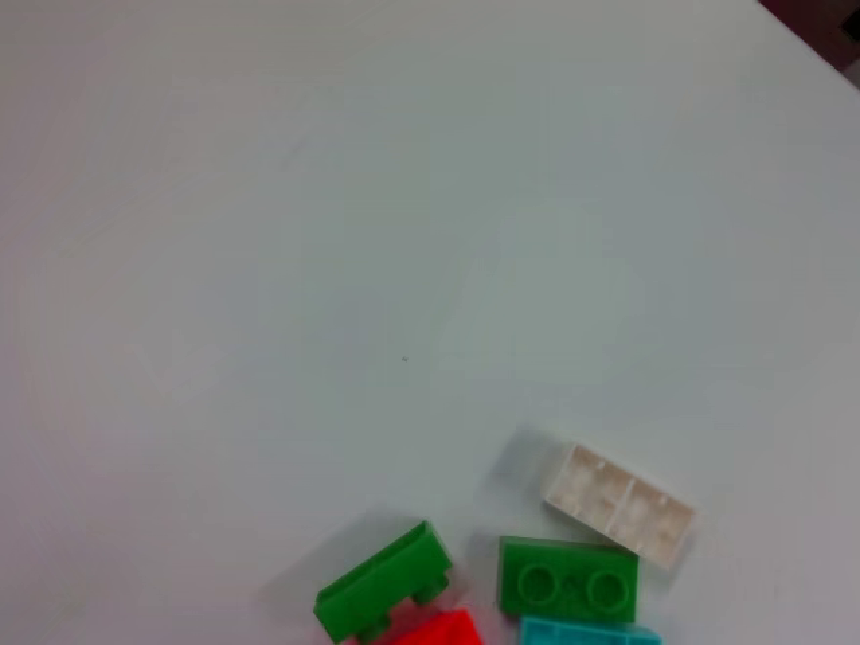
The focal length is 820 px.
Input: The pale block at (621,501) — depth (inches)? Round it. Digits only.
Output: 7
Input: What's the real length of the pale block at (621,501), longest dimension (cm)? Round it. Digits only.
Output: 3
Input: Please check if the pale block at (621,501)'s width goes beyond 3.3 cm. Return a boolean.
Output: false
